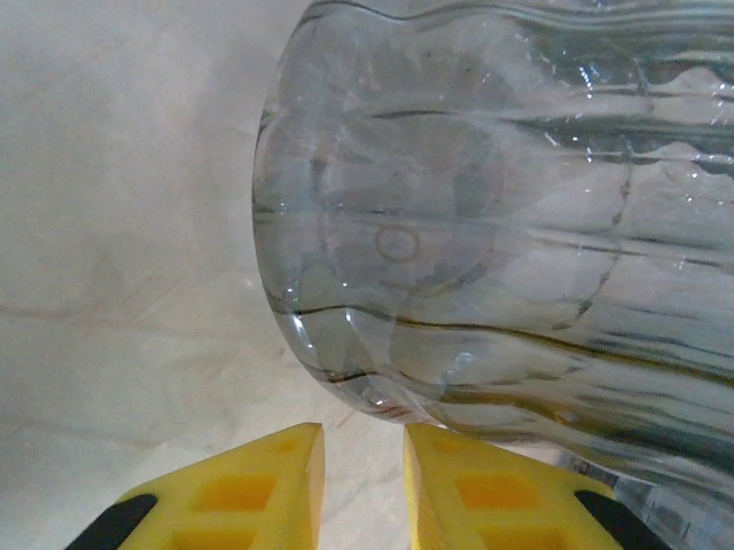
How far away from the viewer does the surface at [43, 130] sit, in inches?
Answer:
About 2.7 in
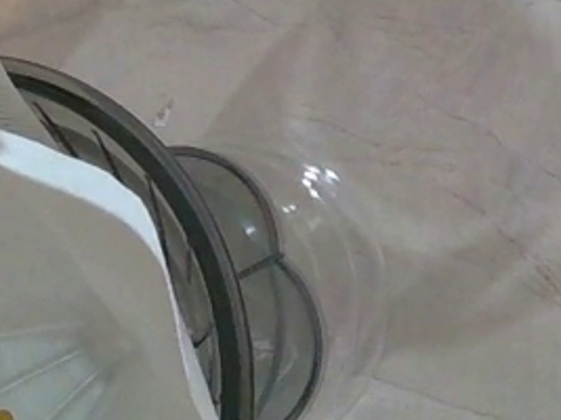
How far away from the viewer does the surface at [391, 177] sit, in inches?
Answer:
About 11.3 in
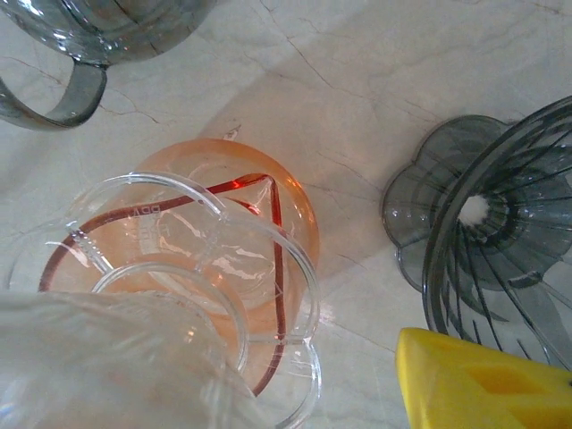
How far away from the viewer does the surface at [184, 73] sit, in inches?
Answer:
About 6.7 in
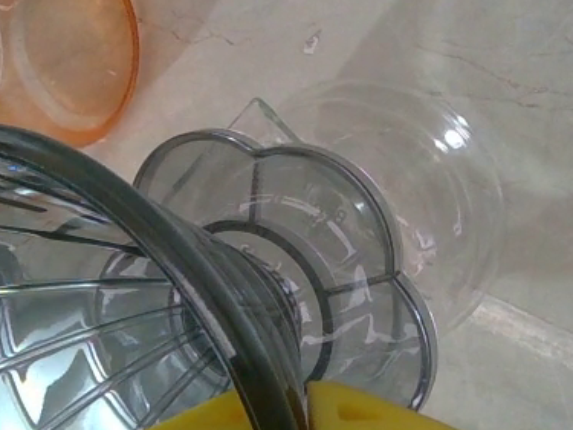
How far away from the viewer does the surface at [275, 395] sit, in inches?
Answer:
About 2.8 in
